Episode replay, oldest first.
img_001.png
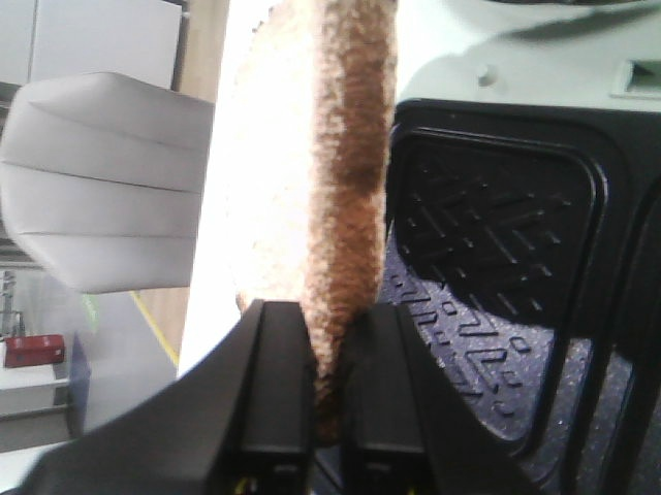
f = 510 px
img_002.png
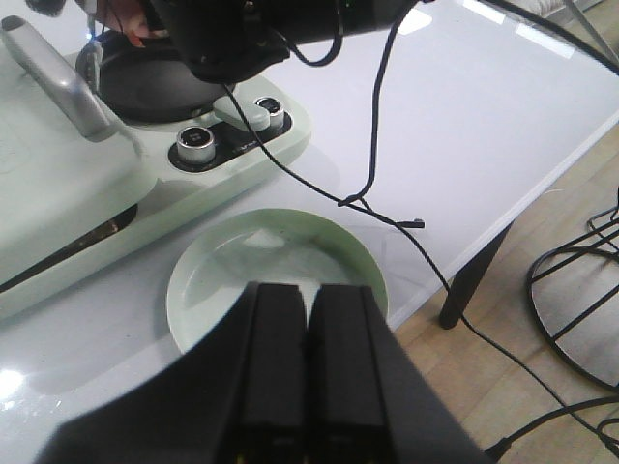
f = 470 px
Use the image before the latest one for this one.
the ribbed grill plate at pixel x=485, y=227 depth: 7.5 inches.
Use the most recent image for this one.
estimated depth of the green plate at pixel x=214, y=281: 16.4 inches.
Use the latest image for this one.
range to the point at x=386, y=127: 23.4 inches.
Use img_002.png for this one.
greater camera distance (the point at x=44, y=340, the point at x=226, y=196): The point at x=226, y=196.
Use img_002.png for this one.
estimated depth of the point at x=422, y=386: 3.1 inches.
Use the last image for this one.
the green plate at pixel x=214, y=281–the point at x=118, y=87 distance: 9.5 inches.
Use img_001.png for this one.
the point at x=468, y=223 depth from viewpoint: 7.7 inches.
